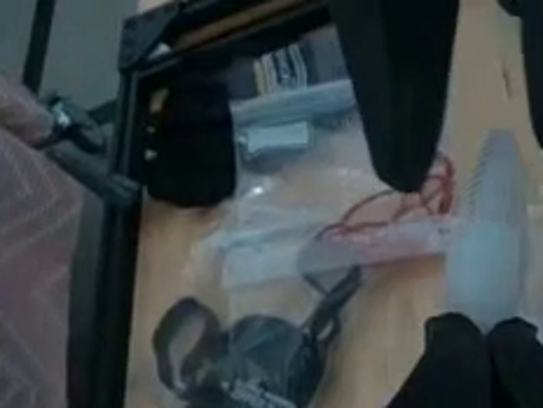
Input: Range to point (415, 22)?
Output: roughly 0.133 m
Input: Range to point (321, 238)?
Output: roughly 0.499 m
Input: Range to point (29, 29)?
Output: roughly 2.351 m
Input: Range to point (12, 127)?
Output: roughly 1.455 m
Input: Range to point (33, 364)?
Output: roughly 1.356 m
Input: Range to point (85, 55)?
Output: roughly 2.169 m
